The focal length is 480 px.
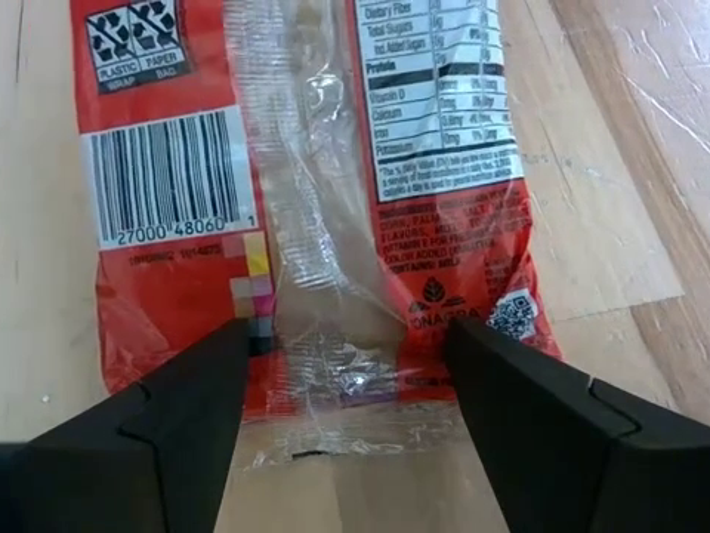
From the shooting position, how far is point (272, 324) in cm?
8.7

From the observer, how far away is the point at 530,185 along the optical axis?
10.6 centimetres

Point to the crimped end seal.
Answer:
(340,376)

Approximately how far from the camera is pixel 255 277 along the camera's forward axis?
86 millimetres

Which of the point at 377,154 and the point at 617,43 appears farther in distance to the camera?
the point at 617,43

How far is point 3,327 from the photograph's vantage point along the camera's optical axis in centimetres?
9.8

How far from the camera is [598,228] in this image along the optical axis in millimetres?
103

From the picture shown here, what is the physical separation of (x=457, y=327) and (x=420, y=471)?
2.8 cm

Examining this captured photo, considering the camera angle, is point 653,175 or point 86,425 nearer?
point 86,425

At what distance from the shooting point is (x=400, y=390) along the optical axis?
0.09 meters

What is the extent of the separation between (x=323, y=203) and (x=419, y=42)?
37 mm

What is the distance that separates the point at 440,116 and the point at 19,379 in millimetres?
101

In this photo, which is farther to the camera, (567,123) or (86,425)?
(567,123)

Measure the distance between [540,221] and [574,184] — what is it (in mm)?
11

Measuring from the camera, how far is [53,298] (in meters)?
0.10

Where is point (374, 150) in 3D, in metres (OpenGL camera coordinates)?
(0.004, 0.022, -0.092)

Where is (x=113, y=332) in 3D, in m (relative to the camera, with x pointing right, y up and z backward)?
(-0.044, -0.012, -0.085)

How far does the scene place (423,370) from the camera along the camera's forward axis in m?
0.09
